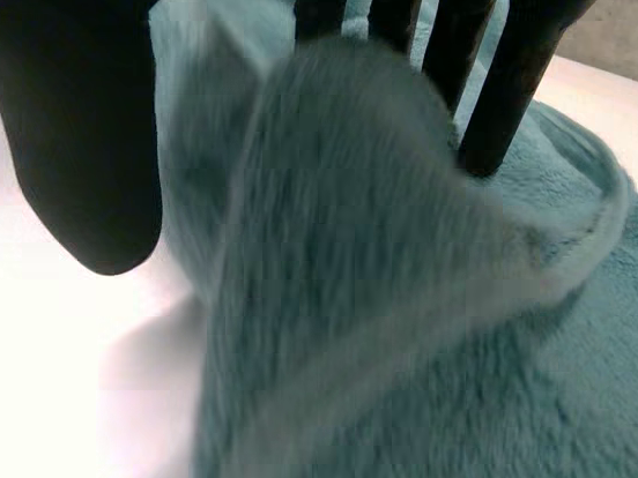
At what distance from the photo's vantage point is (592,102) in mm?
480

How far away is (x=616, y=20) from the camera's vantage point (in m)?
0.562

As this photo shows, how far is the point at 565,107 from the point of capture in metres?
0.457

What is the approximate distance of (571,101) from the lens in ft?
1.551
